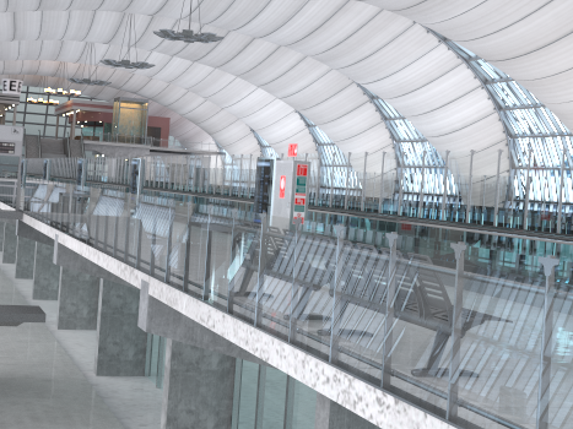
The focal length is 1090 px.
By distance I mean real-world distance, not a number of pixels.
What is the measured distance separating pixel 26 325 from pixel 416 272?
38945 millimetres

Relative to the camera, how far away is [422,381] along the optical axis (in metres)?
6.81

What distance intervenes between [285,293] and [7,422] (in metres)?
19.6

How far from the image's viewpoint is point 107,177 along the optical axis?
55997 millimetres

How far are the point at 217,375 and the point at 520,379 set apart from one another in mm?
20278

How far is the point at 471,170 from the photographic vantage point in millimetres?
19283

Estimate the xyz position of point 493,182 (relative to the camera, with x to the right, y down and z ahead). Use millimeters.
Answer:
(3542, -558, 18531)

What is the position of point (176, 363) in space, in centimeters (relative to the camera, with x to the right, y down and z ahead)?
(-254, 343, 2527)

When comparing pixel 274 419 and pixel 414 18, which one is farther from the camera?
pixel 414 18

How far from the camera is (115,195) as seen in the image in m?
17.6

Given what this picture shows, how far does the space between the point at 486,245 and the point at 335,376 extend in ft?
25.7

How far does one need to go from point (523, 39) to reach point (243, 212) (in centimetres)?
4651

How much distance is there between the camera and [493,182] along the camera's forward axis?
18.5 metres

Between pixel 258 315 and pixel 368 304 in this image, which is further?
pixel 258 315

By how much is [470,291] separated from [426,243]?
0.66 metres

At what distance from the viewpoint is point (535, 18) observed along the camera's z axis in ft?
174

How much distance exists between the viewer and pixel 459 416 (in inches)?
250

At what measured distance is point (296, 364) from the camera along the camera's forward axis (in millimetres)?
9063

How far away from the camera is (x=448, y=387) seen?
649 cm

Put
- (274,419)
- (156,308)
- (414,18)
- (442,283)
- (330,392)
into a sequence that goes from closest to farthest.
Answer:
(442,283), (330,392), (156,308), (274,419), (414,18)

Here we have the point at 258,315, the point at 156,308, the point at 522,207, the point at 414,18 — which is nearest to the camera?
the point at 258,315

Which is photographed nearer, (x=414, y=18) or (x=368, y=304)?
(x=368, y=304)

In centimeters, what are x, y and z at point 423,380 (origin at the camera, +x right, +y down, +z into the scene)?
(85, 103, 680)
